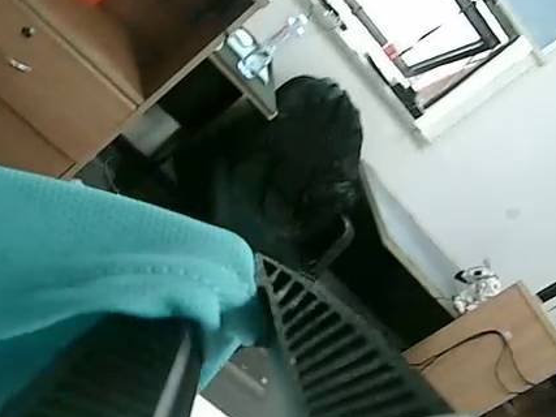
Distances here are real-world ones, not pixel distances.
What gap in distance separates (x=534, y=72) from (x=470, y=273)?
0.844 m

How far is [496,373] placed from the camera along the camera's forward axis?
1764mm

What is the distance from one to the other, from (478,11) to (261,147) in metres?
1.047

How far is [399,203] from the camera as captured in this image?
2555 millimetres

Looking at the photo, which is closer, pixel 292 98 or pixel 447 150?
pixel 292 98

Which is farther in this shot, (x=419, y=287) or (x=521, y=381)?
(x=419, y=287)

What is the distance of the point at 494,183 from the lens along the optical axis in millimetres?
2554

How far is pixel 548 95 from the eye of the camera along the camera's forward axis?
2.379 meters

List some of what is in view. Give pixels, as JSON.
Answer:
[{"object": "teal cloth", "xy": [4, 246]}]

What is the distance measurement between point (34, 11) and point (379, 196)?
1.478 metres

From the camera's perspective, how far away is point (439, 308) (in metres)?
2.319

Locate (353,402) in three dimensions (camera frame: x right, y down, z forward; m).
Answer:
(0.011, 0.028, 0.088)

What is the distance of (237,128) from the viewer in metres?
1.970

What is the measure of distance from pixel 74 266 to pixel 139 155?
7.152ft

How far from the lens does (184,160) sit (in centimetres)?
207.2

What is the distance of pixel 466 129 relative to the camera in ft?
8.098

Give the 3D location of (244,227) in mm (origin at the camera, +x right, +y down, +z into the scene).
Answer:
(-103, 57, 1785)
